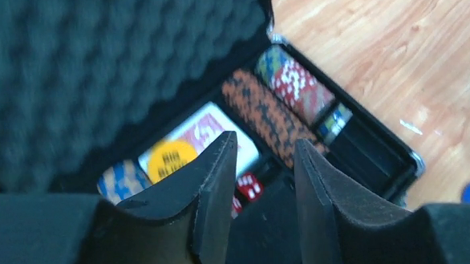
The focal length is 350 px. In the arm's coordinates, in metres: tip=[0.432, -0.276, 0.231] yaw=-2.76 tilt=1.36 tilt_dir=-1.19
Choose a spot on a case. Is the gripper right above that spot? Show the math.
Case: pixel (96, 5)
Where the gripper would land: (271, 221)
Error right in the picture ≈ -0.119 m
Error up in the picture ≈ 0.114 m
Picture right, in the arm's axes = (cos(yaw), sin(yaw)) = (cos(-2.76), sin(-2.76)) = (-0.928, -0.372)
Picture up, in the arm's axes = (-sin(yaw), cos(yaw)) = (0.372, -0.928)
Move = error right × picture right + error up × picture up = -0.119 × (-0.928, -0.372) + 0.114 × (0.372, -0.928) = (0.153, -0.062) m
Goal = tip + move = (0.432, -0.276) + (0.153, -0.062) = (0.585, -0.338) m
Distance to move = √(0.153² + (-0.062)²) = 0.165 m
Lined up (within 0.02 m)? 0.165 ≥ 0.02, so no
